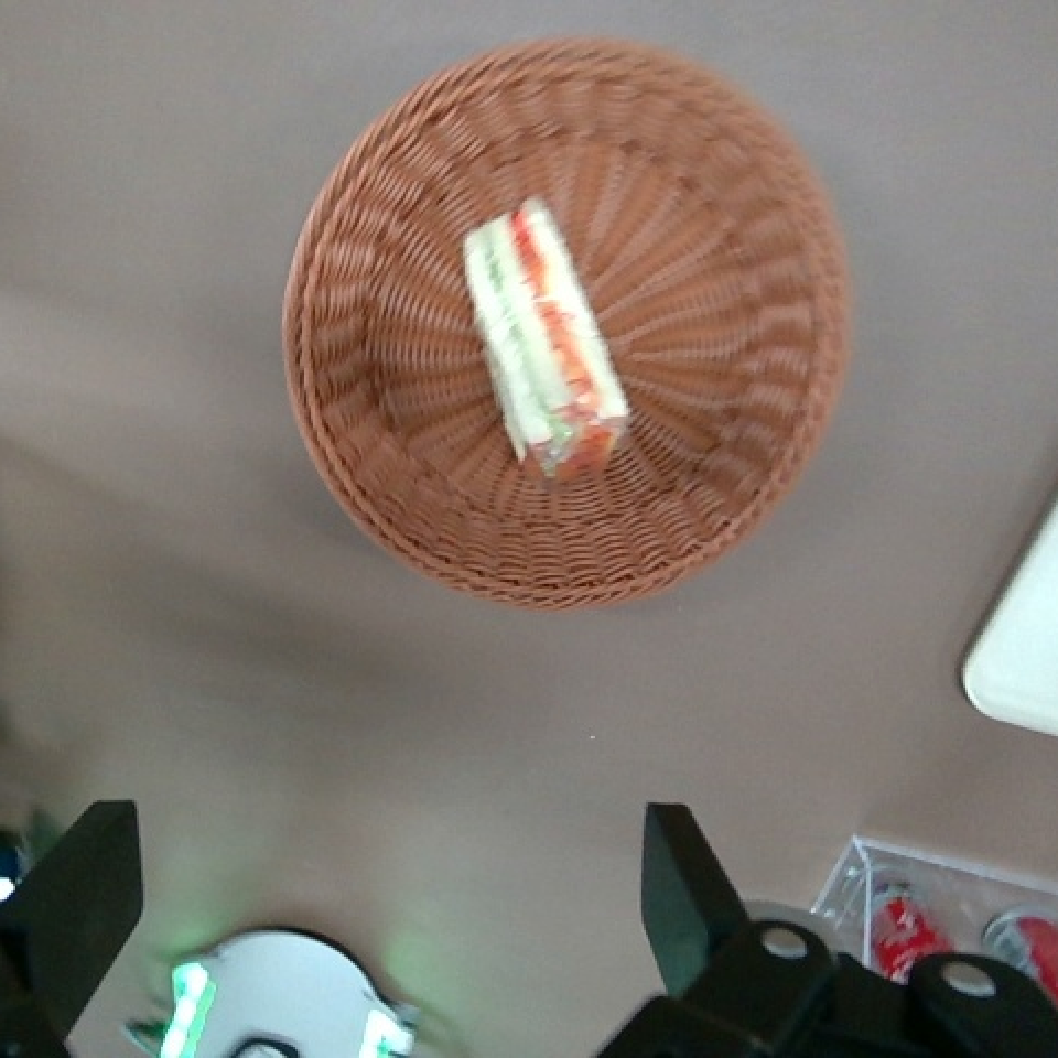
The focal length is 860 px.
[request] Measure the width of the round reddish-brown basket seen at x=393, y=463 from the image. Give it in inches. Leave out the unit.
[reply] 11.4
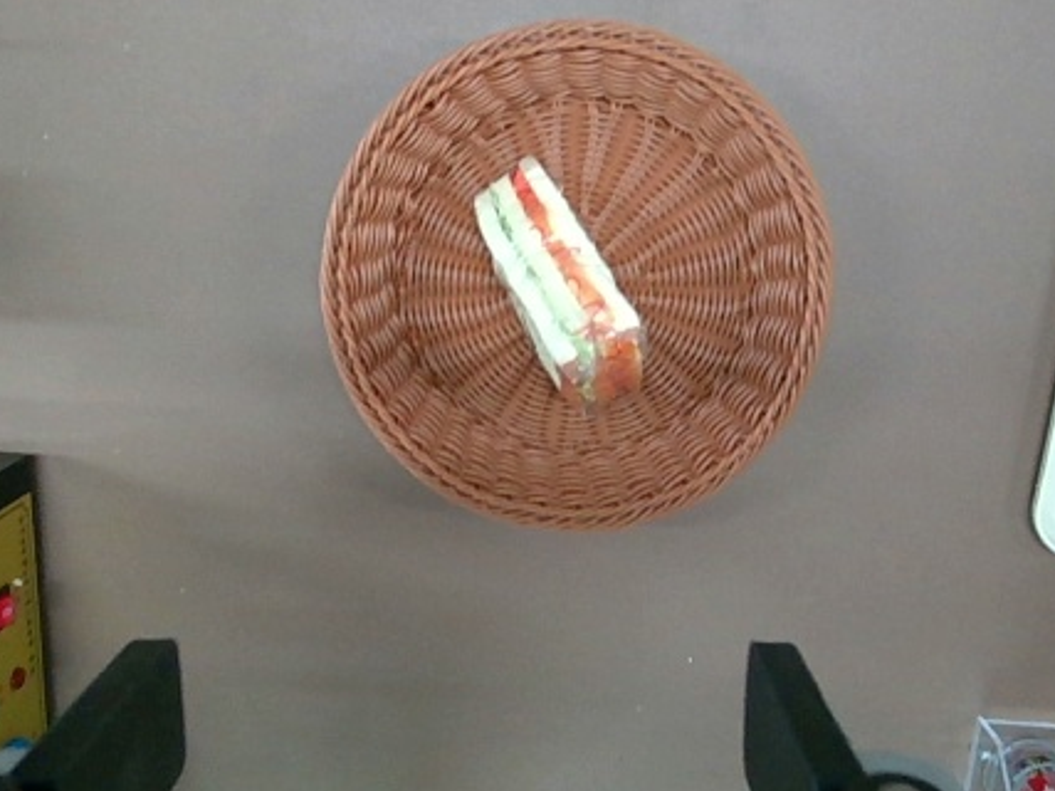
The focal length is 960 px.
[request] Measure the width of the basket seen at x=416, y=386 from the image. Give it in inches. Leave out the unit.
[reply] 11.5
